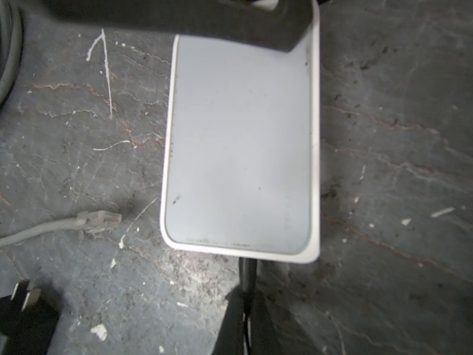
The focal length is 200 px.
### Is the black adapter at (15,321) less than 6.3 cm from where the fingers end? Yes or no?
No

